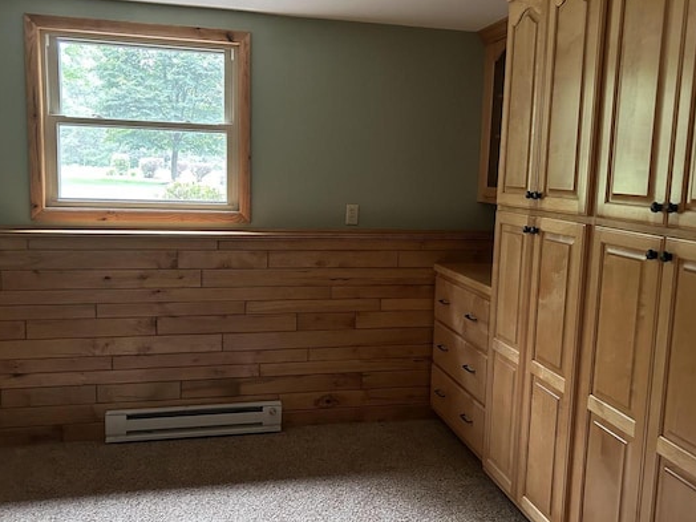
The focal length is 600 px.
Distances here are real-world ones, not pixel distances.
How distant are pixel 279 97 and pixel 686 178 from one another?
2096mm

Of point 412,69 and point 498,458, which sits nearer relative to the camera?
point 498,458

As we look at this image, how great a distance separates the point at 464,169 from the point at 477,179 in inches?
4.0

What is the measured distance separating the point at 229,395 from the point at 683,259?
2318 mm

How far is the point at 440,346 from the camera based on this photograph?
3.28 m

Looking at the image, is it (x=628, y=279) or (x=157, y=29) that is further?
(x=157, y=29)

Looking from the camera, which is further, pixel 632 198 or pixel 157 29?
pixel 157 29

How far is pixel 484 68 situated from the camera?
10.9 feet

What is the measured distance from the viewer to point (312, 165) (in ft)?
10.5

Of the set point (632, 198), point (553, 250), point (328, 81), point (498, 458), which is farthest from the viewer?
point (328, 81)

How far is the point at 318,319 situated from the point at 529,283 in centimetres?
129

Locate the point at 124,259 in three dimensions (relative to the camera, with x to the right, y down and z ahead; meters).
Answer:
(-1.10, -0.01, 2.97)

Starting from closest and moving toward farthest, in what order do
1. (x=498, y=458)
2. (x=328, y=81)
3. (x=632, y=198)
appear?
(x=632, y=198) → (x=498, y=458) → (x=328, y=81)

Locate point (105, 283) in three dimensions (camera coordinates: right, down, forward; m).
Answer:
(-1.19, 0.11, 2.97)

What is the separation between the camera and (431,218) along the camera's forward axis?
3.40m

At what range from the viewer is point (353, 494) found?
2.63 meters

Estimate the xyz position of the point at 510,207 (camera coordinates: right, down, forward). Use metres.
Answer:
(0.66, -0.22, 2.44)

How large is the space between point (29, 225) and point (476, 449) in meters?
2.41

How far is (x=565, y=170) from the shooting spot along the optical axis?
2.07m

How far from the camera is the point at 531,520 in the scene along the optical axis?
7.63ft

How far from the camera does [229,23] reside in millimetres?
3018

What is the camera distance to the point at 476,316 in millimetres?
2827

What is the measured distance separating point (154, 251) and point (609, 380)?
214 cm
